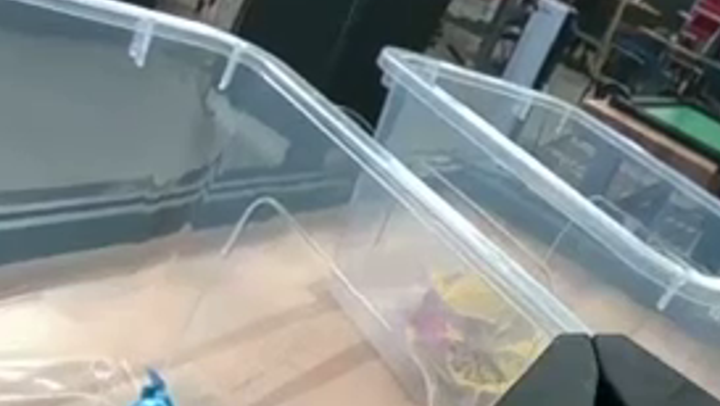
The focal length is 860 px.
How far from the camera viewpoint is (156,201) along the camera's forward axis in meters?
0.496

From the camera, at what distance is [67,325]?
41.7 centimetres

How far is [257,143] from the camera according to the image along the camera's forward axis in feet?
1.557

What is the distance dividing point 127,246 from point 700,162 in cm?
157.4

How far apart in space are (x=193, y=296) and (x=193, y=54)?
0.416ft

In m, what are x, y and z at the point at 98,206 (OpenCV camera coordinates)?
(-0.131, 0.003, 0.471)

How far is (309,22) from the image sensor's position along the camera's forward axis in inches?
120.23

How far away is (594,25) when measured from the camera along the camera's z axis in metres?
4.527

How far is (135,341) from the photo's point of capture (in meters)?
0.425

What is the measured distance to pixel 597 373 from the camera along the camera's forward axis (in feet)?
0.290

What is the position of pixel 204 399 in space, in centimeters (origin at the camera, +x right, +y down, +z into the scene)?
(-6.8, 8.9, 40.2)

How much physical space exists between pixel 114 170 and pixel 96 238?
4.1 cm

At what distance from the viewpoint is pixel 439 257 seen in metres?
0.417

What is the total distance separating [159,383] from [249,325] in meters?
0.095

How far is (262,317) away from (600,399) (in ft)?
1.334

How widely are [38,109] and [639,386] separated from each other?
388 millimetres

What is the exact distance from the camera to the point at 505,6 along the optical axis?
454.1 centimetres

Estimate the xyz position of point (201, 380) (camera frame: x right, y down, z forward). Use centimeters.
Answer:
(-7.1, 8.3, 41.3)
